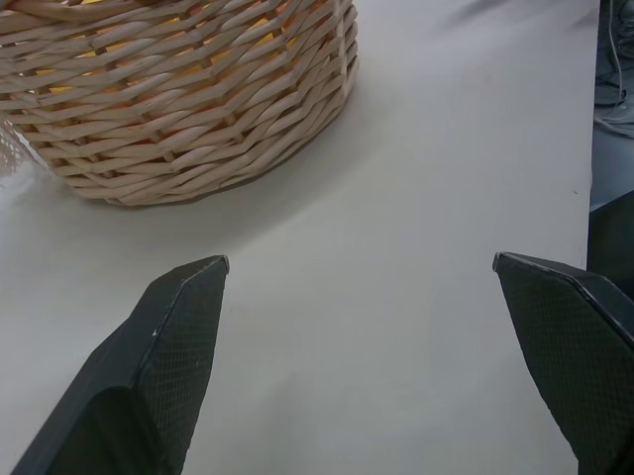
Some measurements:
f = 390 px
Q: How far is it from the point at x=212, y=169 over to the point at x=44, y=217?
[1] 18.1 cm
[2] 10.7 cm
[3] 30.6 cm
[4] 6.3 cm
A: [2] 10.7 cm
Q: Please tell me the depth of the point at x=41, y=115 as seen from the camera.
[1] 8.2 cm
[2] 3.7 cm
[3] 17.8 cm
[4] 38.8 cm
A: [3] 17.8 cm
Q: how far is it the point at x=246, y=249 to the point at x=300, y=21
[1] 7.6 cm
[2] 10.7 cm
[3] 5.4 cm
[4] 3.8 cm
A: [2] 10.7 cm
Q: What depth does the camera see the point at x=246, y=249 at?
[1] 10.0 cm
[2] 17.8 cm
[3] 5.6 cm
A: [2] 17.8 cm
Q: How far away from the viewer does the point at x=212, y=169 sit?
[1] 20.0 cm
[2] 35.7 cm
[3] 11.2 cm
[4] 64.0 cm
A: [1] 20.0 cm
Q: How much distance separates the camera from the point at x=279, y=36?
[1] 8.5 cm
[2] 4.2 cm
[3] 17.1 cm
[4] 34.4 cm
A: [3] 17.1 cm
